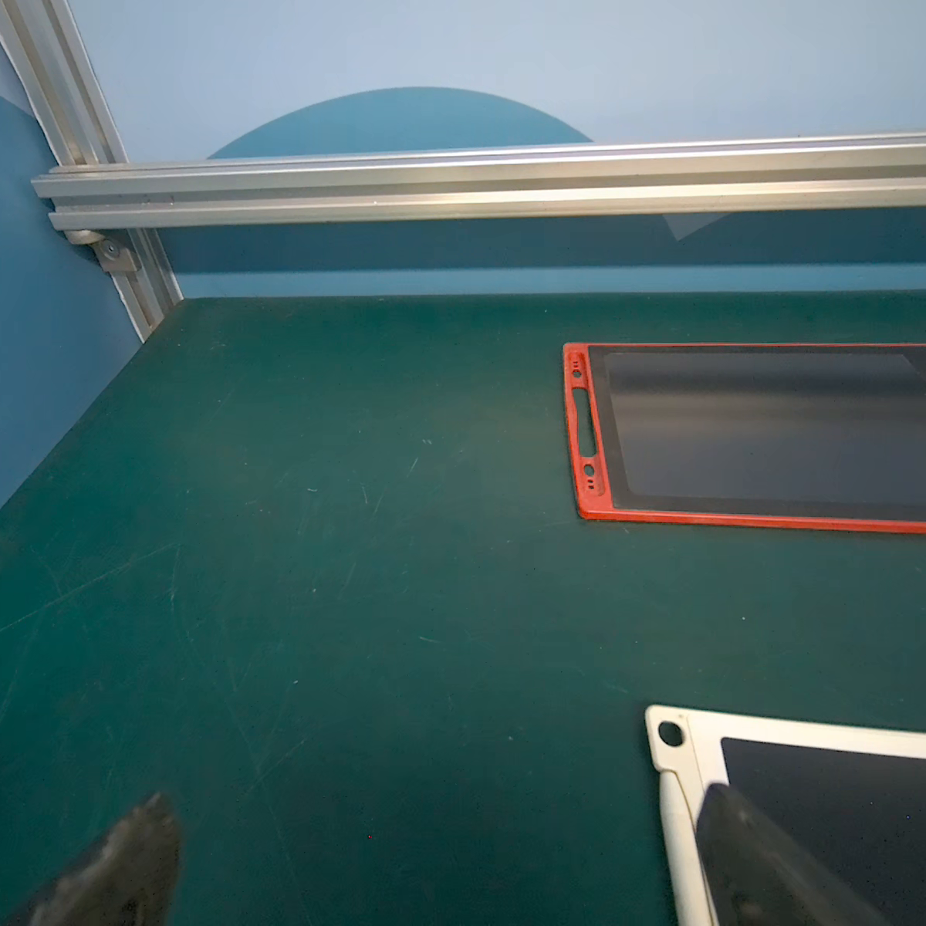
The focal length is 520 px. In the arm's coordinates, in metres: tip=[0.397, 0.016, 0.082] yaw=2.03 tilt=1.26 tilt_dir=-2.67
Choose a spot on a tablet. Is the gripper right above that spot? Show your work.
Tablet: at (757, 435)
Spot straight below the gripper: (449, 892)
Error right in the picture ≈ 0.160 m
Error up in the picture ≈ 0.177 m
Picture right, in the arm's axes = (cos(yaw), sin(yaw)) = (cos(2.03), sin(2.03)) = (-0.443, 0.896)
Picture up, in the arm's axes = (-sin(yaw), cos(yaw)) = (-0.896, -0.443)
Move = error right × picture right + error up × picture up = 0.160 × (-0.443, 0.896) + 0.177 × (-0.896, -0.443) = (-0.229, 0.065) m
Goal = tip + move = (0.397, 0.016) + (-0.229, 0.065) = (0.168, 0.081) m
Length of the move = √((-0.229)² + 0.065²) = 0.238 m
Lined up (within 0.02 m)? 0.238 ≥ 0.02, so no
